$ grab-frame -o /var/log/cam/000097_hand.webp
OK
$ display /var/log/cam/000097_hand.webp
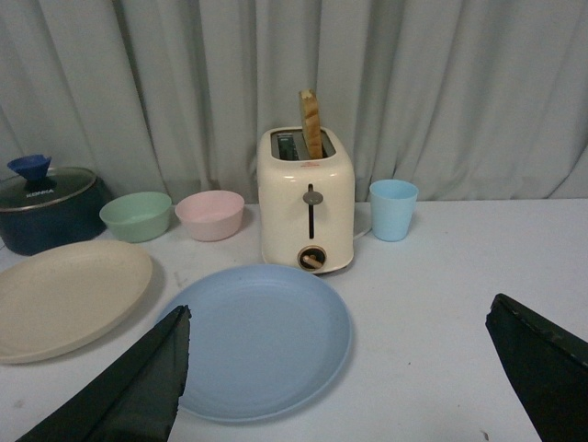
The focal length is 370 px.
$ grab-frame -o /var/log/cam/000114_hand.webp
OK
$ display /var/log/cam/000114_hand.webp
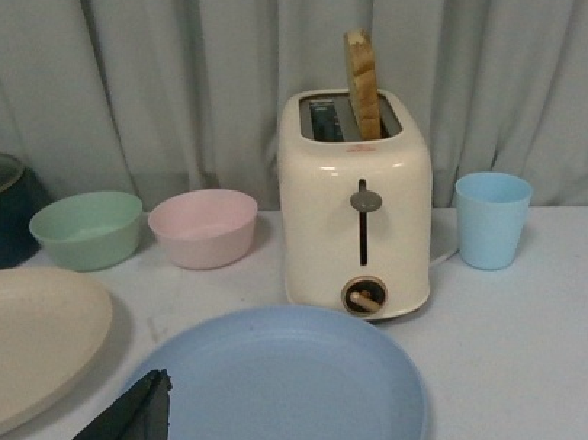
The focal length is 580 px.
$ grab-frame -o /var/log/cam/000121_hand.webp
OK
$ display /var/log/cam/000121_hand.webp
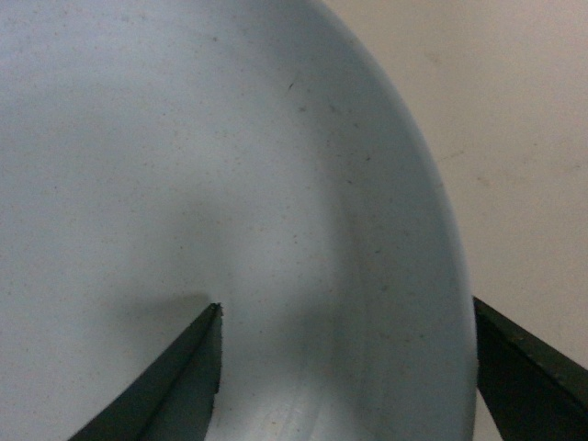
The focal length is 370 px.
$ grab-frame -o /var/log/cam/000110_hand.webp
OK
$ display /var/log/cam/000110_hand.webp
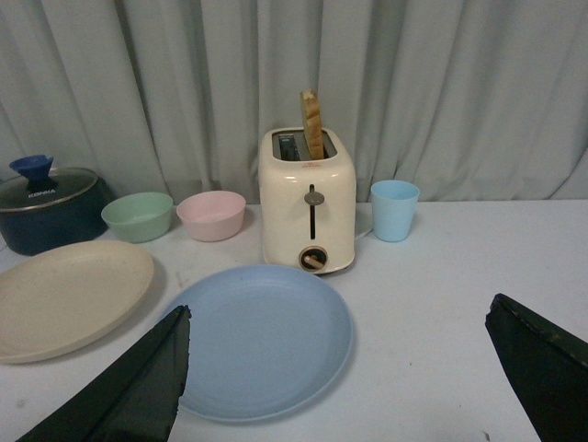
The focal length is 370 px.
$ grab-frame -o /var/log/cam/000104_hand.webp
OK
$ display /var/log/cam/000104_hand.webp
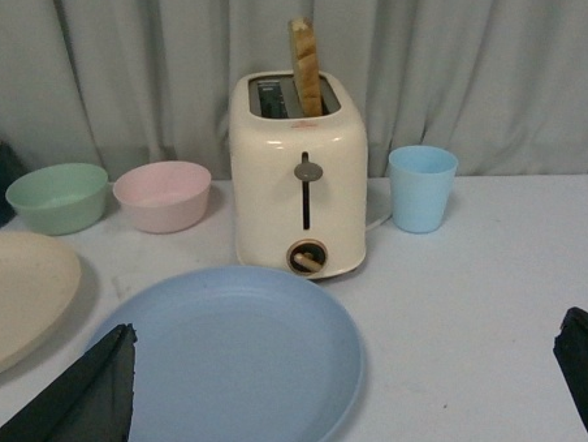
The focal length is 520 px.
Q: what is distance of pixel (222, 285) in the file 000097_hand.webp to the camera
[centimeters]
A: The camera depth at pixel (222, 285) in the file 000097_hand.webp is 49.1 centimeters.
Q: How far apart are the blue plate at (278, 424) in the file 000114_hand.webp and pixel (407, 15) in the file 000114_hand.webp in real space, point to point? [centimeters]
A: The actual distance between the blue plate at (278, 424) in the file 000114_hand.webp and pixel (407, 15) in the file 000114_hand.webp is close to 40.4 centimeters.
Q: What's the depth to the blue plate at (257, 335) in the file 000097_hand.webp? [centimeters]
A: The estimated depth of the blue plate at (257, 335) in the file 000097_hand.webp from the camera is 42.8 centimeters.
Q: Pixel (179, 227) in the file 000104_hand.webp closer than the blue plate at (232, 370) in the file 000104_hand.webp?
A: no
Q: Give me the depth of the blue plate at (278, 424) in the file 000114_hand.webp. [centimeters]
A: The camera depth at the blue plate at (278, 424) in the file 000114_hand.webp is 41.8 centimeters.
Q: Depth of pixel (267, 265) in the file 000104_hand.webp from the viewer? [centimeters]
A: The camera depth at pixel (267, 265) in the file 000104_hand.webp is 50.6 centimeters.
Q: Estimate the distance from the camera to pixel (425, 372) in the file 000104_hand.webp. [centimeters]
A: The distance from the camera to pixel (425, 372) in the file 000104_hand.webp comes out to 43.0 centimeters.
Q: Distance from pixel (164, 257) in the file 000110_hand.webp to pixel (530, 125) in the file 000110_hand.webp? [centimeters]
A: The estimated distance from pixel (164, 257) in the file 000110_hand.webp to pixel (530, 125) in the file 000110_hand.webp is 64.9 centimeters.
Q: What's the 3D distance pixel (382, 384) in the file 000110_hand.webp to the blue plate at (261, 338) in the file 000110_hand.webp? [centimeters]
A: The blue plate at (261, 338) in the file 000110_hand.webp lies at a distance from pixel (382, 384) in the file 000110_hand.webp of about 14.2 centimeters.
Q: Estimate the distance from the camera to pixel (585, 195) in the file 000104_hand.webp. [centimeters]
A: Pixel (585, 195) in the file 000104_hand.webp appears at a camera distance of 67.4 centimeters.
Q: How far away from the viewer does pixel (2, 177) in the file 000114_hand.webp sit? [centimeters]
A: The distance from the camera to pixel (2, 177) in the file 000114_hand.webp is 64.4 centimeters.
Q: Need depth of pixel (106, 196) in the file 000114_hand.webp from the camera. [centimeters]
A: Pixel (106, 196) in the file 000114_hand.webp sits 69.7 centimeters from the camera.
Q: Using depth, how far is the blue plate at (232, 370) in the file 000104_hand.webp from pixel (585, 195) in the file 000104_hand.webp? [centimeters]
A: distance from the blue plate at (232, 370) in the file 000104_hand.webp to pixel (585, 195) in the file 000104_hand.webp is roughly 52.0 centimeters
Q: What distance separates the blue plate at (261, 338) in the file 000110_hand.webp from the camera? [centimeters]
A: The distance from the camera to the blue plate at (261, 338) in the file 000110_hand.webp comes out to 42.4 centimeters.
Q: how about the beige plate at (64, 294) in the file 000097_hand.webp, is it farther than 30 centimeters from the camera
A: yes
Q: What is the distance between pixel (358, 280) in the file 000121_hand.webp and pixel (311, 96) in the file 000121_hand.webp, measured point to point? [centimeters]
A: A string stretched from pixel (358, 280) in the file 000121_hand.webp to pixel (311, 96) in the file 000121_hand.webp would measure 5.2 centimeters.
